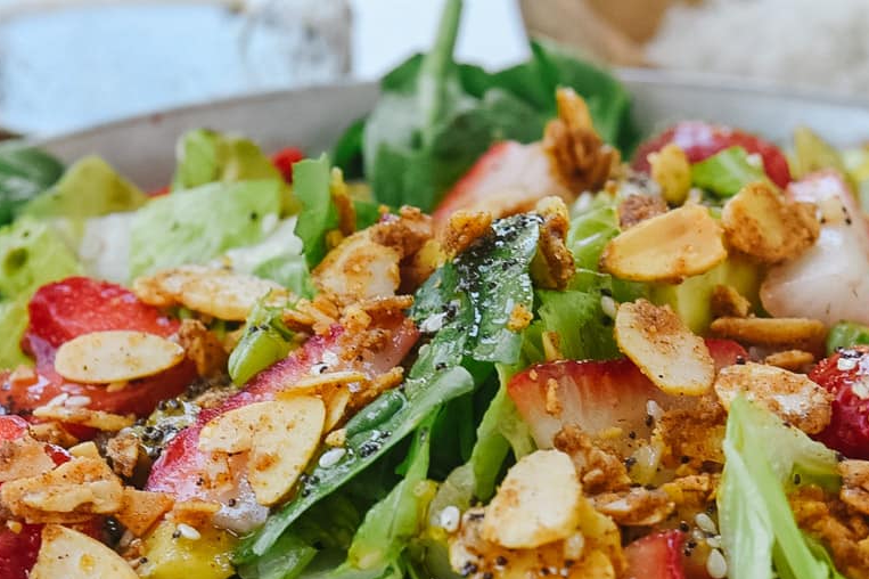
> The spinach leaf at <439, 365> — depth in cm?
About 28.4 centimeters from the camera.
